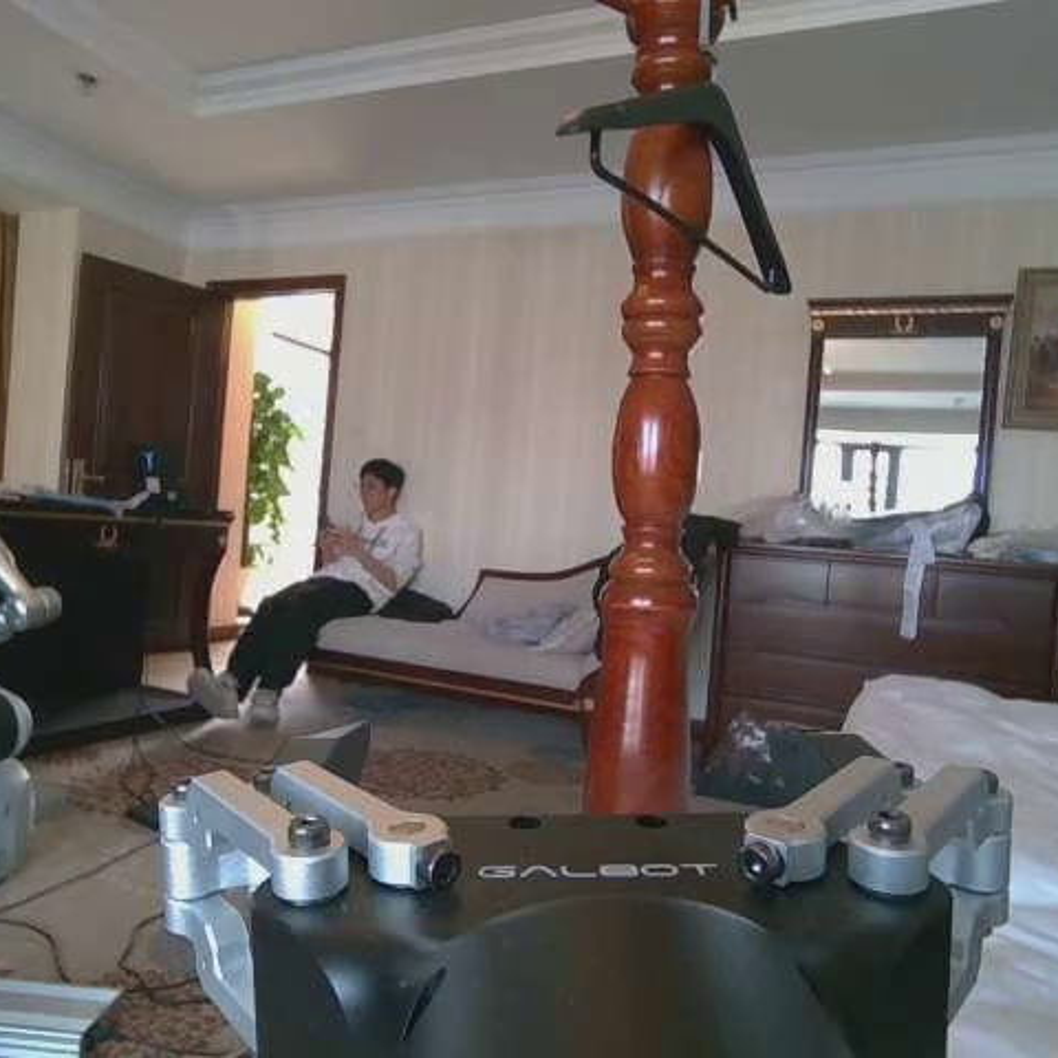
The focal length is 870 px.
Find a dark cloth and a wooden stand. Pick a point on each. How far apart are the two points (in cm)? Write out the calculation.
Dark cloth: pixel (272, 649), depth: about 350.0 cm
Wooden stand: pixel (640, 754), depth: about 76.7 cm
Offset in the image plane: about 114.4 cm
Depth offset = 350.0 - 76.7 = 273.3 cm
Total distance = sqrt(offset in the image plane^2 + depth offset^2) = sqrt(114.4^2 + 273.3^2) = 296.3 cm
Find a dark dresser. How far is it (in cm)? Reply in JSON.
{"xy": [807, 616], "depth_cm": 317.1}
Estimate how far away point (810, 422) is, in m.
3.565
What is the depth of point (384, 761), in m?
3.035
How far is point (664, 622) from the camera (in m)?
0.767
